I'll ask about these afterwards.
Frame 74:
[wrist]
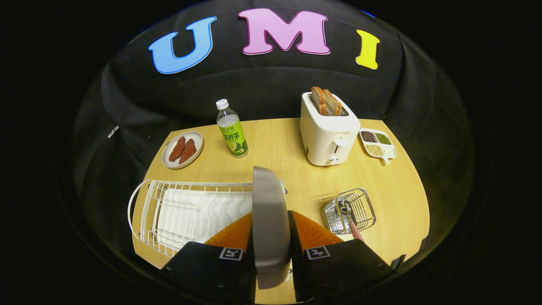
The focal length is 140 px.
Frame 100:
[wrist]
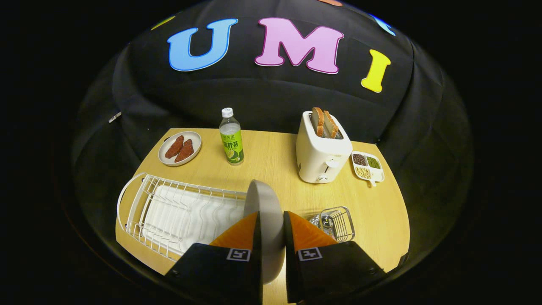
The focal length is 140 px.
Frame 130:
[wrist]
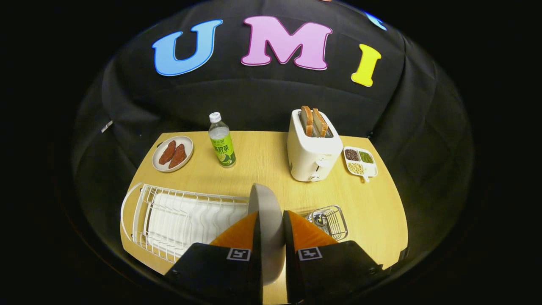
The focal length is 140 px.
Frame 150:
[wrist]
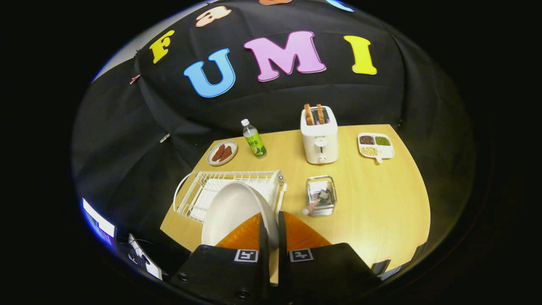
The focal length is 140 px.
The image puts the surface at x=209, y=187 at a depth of fifty-eight centimetres.
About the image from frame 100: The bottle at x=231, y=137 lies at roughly thirty-seven centimetres from the camera.
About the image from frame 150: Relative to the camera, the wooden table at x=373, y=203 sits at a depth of thirty-two centimetres.
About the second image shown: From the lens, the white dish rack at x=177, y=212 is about thirty centimetres away.
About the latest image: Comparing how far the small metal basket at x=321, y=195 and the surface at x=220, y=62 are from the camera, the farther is the surface at x=220, y=62.
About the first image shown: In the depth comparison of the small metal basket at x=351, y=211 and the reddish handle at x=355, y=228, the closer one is the reddish handle.
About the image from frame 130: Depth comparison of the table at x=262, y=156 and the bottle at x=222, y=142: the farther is the table.
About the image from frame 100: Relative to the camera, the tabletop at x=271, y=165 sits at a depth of forty-seven centimetres.
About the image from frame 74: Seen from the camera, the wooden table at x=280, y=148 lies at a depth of forty-six centimetres.
